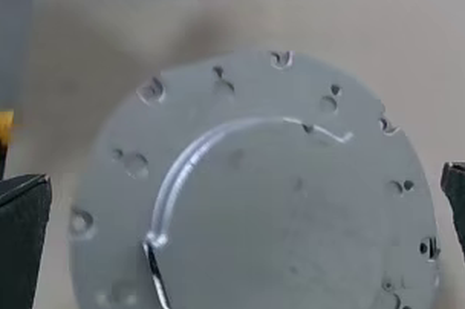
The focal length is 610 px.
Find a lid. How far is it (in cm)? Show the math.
Pixel: (254, 248)
Opposite edges: (76, 295), (431, 202)
Span in the image = √((431 - 76)² + (295 - 202)²) = 367 px
Real span ≈ 7.9 cm
Distance = focal length × real span / span in the image = 610 × 7.9 / 367 = 13.1 cm
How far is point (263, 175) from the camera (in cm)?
12.2
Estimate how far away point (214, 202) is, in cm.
12.0
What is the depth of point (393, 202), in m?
0.130
